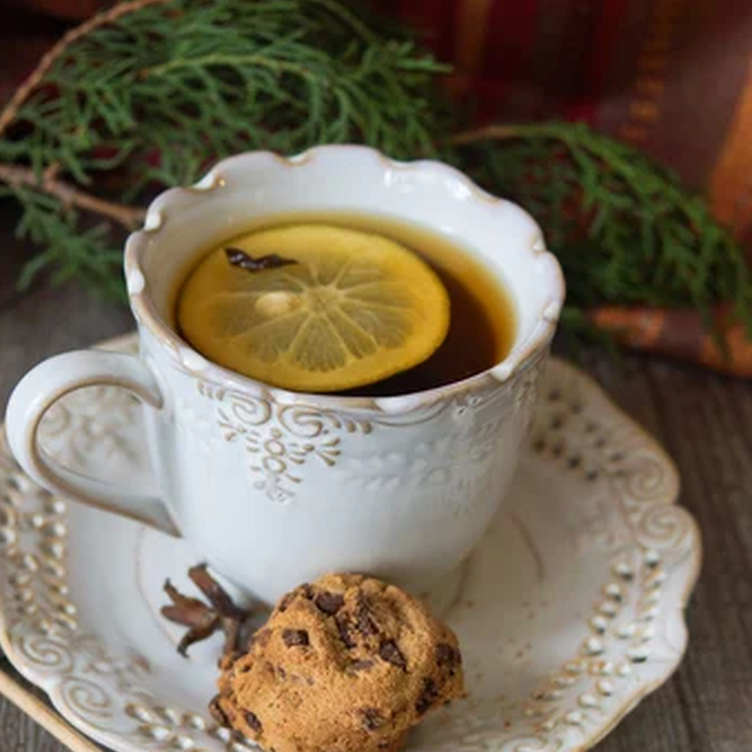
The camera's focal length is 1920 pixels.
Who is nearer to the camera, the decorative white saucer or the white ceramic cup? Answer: That would be the white ceramic cup.
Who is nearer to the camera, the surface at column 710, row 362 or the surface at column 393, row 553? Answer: That would be the surface at column 393, row 553.
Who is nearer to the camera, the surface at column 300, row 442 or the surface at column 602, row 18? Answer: That would be the surface at column 300, row 442.
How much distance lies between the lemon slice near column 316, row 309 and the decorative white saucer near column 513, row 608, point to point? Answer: Approximately 85 mm.
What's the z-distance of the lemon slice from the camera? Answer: Approximately 421 mm.
